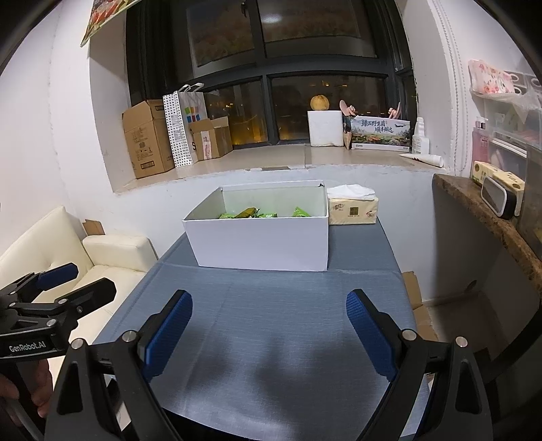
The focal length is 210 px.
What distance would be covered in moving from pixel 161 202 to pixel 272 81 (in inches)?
34.21

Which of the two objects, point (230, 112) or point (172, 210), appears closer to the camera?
point (172, 210)

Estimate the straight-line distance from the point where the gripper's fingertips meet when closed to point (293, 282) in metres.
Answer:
0.262

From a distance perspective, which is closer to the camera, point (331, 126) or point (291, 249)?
point (291, 249)

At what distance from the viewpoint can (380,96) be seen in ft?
2.795

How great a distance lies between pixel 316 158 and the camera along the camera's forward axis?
2.260 ft

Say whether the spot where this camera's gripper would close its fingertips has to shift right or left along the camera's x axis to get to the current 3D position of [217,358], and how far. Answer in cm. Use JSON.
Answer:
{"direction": "left", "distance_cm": 7.3}

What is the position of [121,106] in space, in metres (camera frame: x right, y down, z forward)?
(-0.780, -0.684, 0.756)

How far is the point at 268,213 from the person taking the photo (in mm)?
572

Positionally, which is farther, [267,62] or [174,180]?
[267,62]

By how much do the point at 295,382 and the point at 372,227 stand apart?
1.410 feet

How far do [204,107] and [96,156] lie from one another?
2.217ft

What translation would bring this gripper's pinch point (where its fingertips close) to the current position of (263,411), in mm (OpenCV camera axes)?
(-5, 180, 58)

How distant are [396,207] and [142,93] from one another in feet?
5.005

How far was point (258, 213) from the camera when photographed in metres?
0.577

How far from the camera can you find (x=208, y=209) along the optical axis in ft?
1.652

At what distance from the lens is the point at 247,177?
0.674 metres

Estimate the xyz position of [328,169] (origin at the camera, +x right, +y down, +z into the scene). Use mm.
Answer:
(193, -203, 612)

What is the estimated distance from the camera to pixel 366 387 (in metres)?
0.190

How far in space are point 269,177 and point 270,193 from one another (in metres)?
0.141

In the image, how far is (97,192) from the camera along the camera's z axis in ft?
2.742

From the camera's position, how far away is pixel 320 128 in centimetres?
86.5

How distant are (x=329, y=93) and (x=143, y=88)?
3.782ft

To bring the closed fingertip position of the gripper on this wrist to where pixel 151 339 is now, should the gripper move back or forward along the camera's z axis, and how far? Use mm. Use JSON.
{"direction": "back", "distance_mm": 61}

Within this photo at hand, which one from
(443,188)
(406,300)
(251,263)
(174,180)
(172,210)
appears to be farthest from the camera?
(172,210)

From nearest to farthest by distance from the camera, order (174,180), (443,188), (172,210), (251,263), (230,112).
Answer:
(251,263) → (443,188) → (174,180) → (172,210) → (230,112)

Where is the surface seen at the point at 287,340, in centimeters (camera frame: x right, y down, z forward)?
(3.0, 15.6, 27.9)
